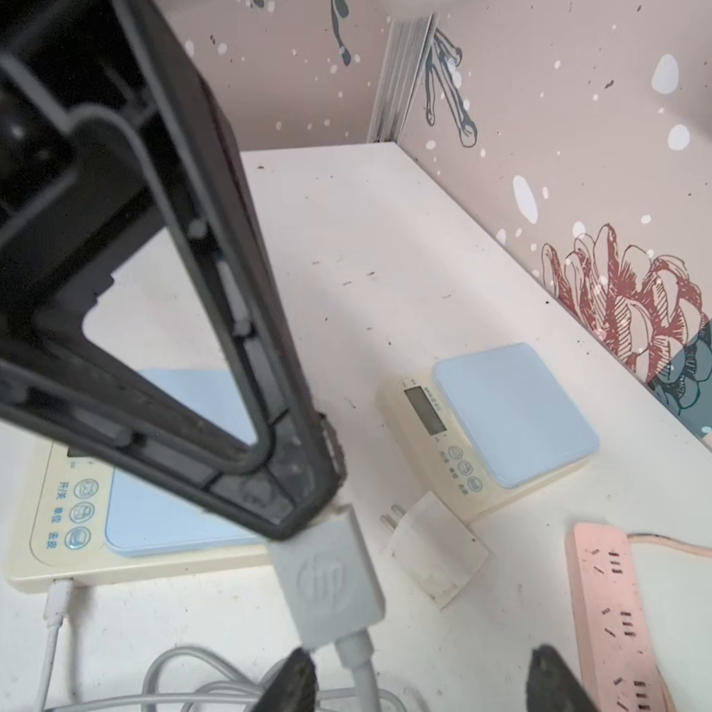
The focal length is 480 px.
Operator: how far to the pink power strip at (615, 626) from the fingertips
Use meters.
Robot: around 0.293 metres
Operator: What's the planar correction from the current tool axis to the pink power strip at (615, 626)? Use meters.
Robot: 0.135 metres to the right, 0.195 metres down
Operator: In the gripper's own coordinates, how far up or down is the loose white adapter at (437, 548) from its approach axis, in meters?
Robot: 0.126 metres down
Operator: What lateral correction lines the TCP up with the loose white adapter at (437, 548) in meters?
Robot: 0.009 metres to the right
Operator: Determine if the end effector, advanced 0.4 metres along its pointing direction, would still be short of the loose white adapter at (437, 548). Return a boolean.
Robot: false
